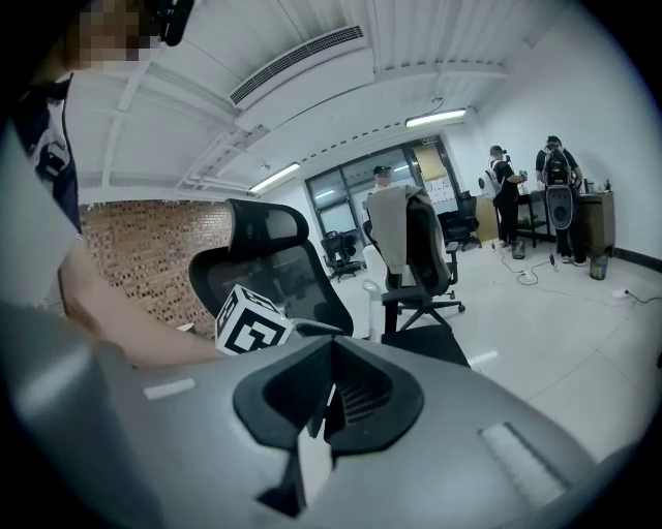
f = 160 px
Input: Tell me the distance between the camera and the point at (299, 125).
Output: 78.5 inches.
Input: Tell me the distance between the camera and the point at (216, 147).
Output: 58.9 inches.
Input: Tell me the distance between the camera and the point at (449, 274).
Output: 37.4 inches.
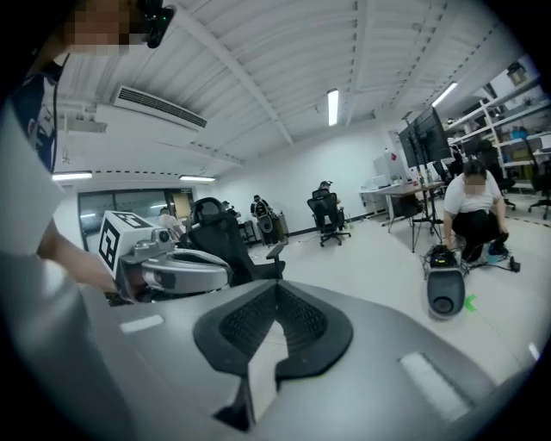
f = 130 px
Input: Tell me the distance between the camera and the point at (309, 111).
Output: 95.2 inches.
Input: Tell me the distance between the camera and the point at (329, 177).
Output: 133.5 inches.
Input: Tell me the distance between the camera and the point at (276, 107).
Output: 82.5 inches.
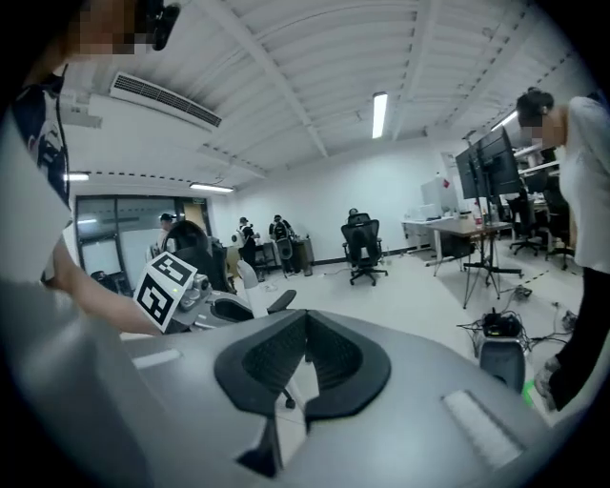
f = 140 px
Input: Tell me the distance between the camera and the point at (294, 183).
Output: 144.0 inches.
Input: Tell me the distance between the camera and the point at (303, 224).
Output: 146.5 inches.
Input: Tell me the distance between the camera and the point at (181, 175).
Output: 101.1 inches.
